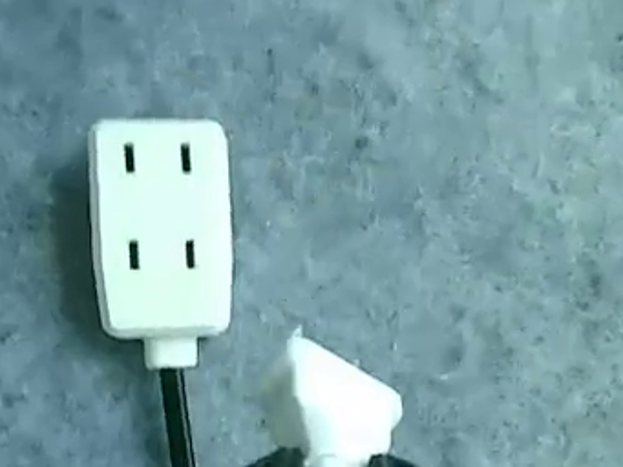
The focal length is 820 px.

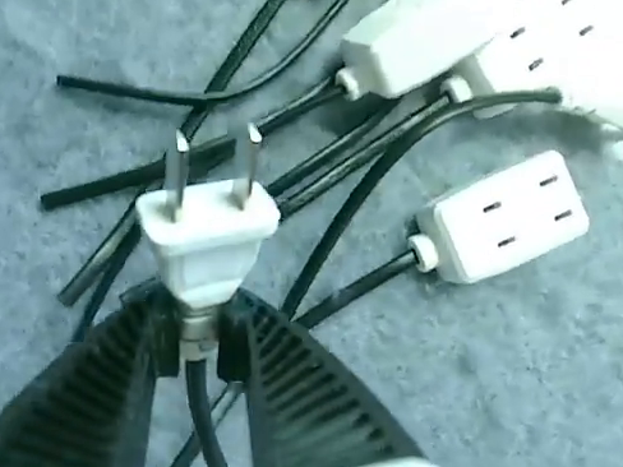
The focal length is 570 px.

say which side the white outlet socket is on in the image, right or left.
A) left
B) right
B
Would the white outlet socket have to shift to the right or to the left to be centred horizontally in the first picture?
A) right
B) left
A
